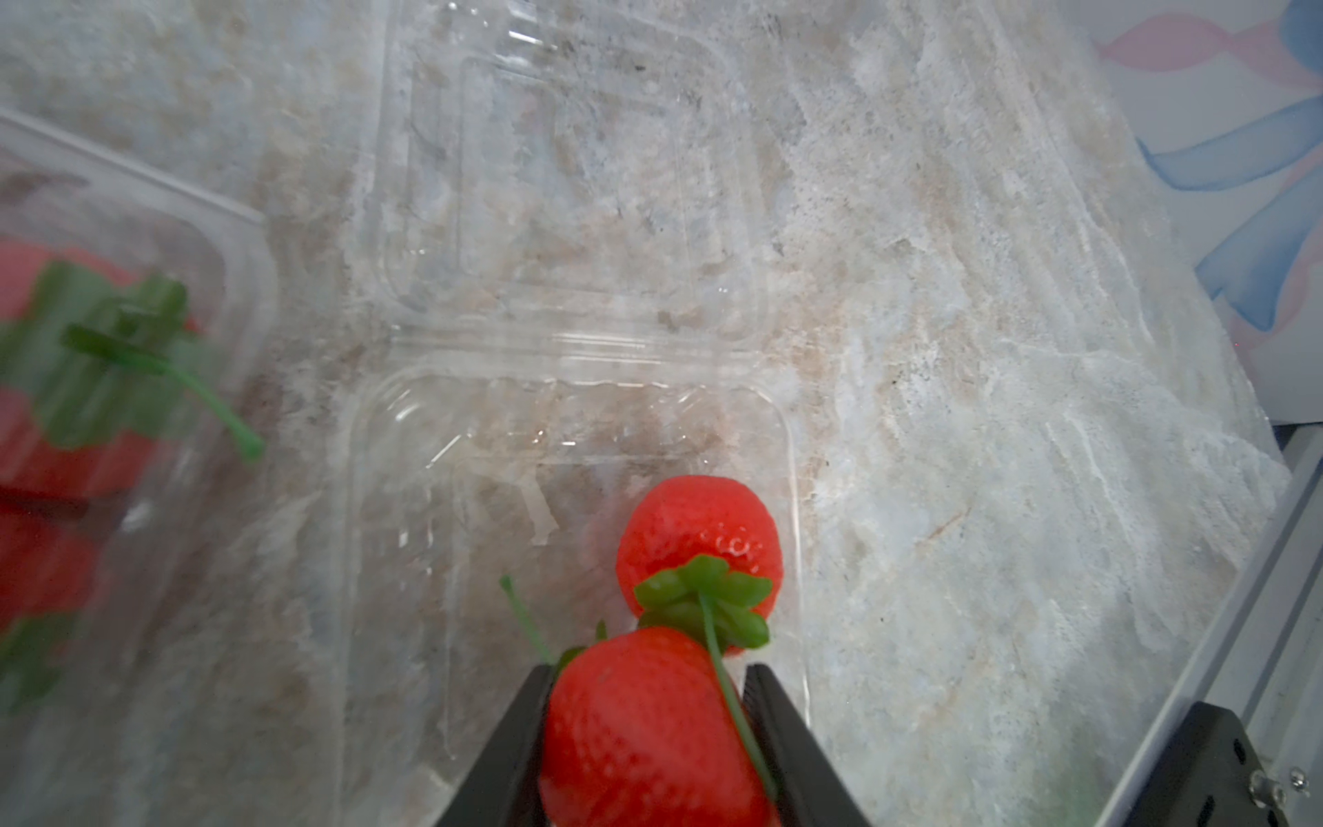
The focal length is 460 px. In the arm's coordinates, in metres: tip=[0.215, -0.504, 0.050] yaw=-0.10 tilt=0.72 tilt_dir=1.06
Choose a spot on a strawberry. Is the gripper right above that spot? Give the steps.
Strawberry: pixel (645, 745)
Where the gripper would land: (650, 682)
Gap right in the picture ≈ -0.010 m
Gap up in the picture ≈ 0.000 m
Picture right, in the arm's axes = (cos(yaw), sin(yaw)) = (cos(-0.10), sin(-0.10)) = (0.995, -0.100)
Picture up, in the arm's axes = (-sin(yaw), cos(yaw)) = (0.100, 0.995)
Move = gap right × picture right + gap up × picture up = -0.010 × (0.995, -0.100) + 0.000 × (0.100, 0.995) = (-0.010, 0.001) m
Target = tip + move = (0.215, -0.504) + (-0.010, 0.001) = (0.205, -0.503) m
Length of the move = √((-0.010)² + 0.001²) = 0.010 m
Lined up (within 0.02 m)? 0.010 < 0.02, so yes
